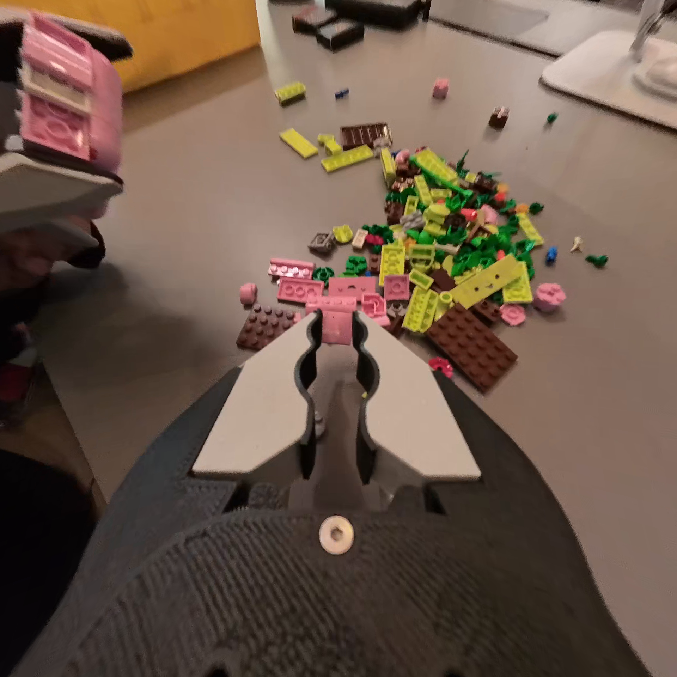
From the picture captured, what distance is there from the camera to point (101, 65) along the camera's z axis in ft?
0.320

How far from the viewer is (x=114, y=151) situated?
99mm

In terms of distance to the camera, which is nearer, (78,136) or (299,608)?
(299,608)

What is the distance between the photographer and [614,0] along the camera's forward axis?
6.865 ft

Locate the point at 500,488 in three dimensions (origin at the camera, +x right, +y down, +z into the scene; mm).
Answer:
(35, 32, 61)

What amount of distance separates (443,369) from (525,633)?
0.437 ft

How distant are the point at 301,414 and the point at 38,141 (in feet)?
0.383

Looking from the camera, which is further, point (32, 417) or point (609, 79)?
point (609, 79)

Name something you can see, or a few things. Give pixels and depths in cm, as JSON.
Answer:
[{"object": "yellow bin", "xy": [183, 40], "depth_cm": 33.6}]

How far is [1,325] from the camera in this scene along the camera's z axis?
0.187m

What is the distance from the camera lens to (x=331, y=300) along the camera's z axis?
0.153m

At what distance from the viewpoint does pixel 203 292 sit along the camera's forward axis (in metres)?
0.206

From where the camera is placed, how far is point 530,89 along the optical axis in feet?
0.999

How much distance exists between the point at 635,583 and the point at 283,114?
43.9cm

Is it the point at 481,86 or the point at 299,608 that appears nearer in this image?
the point at 299,608

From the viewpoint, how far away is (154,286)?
211mm

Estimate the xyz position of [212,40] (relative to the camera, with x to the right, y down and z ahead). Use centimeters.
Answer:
(-15.7, -37.2, 35.4)

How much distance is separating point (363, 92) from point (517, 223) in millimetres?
243
